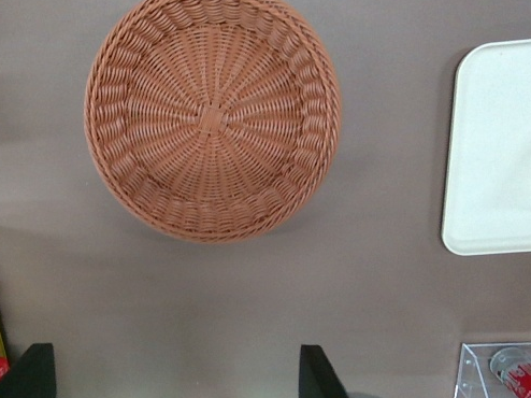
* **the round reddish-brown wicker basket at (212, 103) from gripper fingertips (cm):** 39.7
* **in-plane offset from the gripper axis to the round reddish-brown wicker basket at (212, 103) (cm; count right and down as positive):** [1.5, -13.2]
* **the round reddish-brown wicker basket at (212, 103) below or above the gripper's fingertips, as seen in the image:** above
